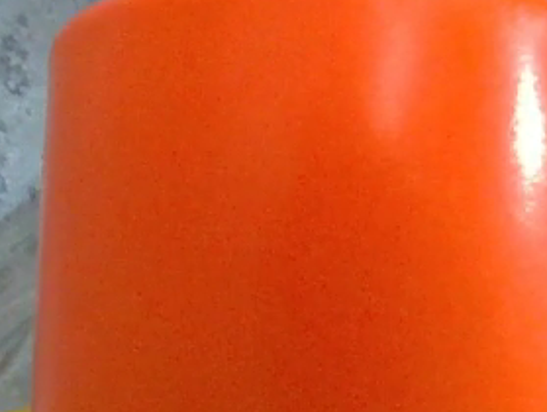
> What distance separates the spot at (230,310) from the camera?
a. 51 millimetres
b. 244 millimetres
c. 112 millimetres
a.
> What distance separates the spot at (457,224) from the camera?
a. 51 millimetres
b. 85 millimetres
a.
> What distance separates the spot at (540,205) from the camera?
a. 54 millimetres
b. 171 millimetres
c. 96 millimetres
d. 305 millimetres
a.
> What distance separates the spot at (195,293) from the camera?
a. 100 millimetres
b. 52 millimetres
b.
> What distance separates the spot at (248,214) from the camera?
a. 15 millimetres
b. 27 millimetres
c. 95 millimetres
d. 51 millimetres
d.
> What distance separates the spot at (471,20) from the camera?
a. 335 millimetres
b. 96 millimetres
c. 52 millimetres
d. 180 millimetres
c.
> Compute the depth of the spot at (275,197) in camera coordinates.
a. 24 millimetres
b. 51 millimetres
b.
